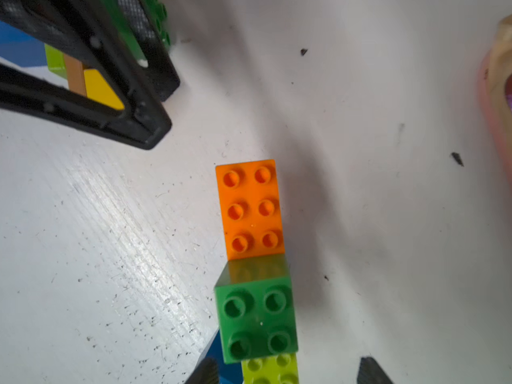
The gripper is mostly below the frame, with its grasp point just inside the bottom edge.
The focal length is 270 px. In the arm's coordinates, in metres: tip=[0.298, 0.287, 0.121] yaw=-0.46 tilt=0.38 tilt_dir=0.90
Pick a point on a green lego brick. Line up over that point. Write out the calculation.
Green lego brick: at (253, 287)
Where the gripper would land: (283, 345)
Offset right in the image ≈ -0.012 m
Offset up in the image ≈ 0.023 m
Image right, in the arm's axes = (cos(yaw), sin(yaw)) = (cos(-0.46), sin(-0.46)) = (0.896, -0.444)
Image up, in the arm's axes = (-sin(yaw), cos(yaw)) = (0.444, 0.896)
Move = offset right × image right + offset up × image up = -0.012 × (0.896, -0.444) + 0.023 × (0.444, 0.896) = (-0.001, 0.026) m
Target = tip + move = (0.298, 0.287) + (-0.001, 0.026) = (0.297, 0.313) m
Distance to move = √((-0.001)² + 0.026²) = 0.026 m
Lined up to begin with (within 0.02 m)? 0.026 ≥ 0.02, so no
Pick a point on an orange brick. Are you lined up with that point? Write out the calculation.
Orange brick: at (248, 190)
Where the gripper would land: (283, 345)
Offset right in the image ≈ -0.016 m
Offset up in the image ≈ 0.059 m
Image right, in the arm's axes = (cos(yaw), sin(yaw)) = (cos(-0.46), sin(-0.46)) = (0.896, -0.444)
Image up, in the arm's axes = (-sin(yaw), cos(yaw)) = (0.444, 0.896)
Move = offset right × image right + offset up × image up = -0.016 × (0.896, -0.444) + 0.059 × (0.444, 0.896) = (0.012, 0.060) m
Target = tip + move = (0.298, 0.287) + (0.012, 0.060) = (0.310, 0.347) m
Distance to move = √(0.012² + 0.060²) = 0.061 m
Lined up (within 0.02 m)? 0.061 ≥ 0.02, so no
